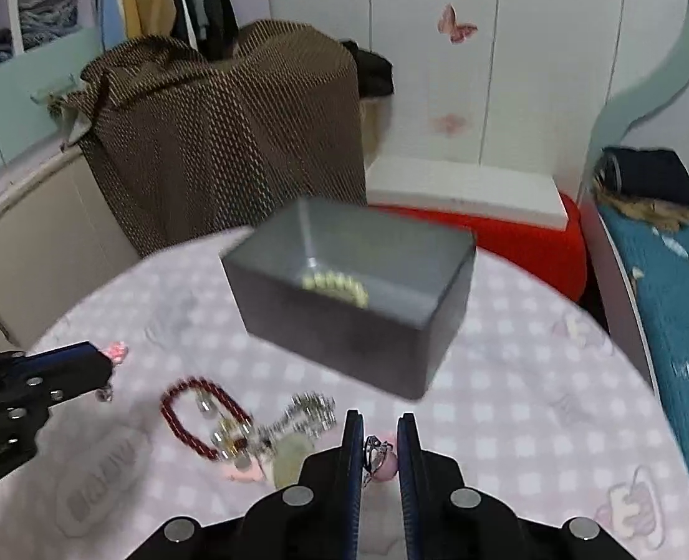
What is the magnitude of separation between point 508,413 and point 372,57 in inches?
42.41

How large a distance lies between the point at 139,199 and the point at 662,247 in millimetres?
1337

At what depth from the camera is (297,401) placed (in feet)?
0.751

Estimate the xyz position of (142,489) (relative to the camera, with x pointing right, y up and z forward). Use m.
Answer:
(-0.128, -0.122, 0.186)

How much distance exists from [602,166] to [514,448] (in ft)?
3.754

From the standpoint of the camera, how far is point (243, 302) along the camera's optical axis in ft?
0.839

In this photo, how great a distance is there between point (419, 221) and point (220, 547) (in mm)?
226

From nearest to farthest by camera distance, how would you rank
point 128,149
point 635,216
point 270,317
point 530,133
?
point 270,317, point 128,149, point 635,216, point 530,133

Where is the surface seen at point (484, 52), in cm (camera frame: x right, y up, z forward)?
(42.0, 74.0, 101.4)

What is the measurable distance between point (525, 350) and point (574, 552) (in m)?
0.216

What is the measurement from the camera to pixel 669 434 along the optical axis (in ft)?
0.559

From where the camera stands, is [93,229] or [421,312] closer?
[421,312]

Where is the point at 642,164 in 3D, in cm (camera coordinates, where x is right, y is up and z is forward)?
(85.7, 37.8, 84.8)

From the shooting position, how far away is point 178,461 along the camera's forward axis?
0.202 metres

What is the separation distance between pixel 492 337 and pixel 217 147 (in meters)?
0.563

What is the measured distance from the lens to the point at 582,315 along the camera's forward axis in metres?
0.262

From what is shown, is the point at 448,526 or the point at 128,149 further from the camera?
the point at 128,149

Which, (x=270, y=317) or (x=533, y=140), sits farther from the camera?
(x=533, y=140)

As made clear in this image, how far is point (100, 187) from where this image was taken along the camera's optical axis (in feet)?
2.605

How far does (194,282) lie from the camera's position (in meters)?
0.338

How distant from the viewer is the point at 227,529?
62 mm

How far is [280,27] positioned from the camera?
0.926 m

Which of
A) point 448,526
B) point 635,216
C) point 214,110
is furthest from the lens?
point 635,216
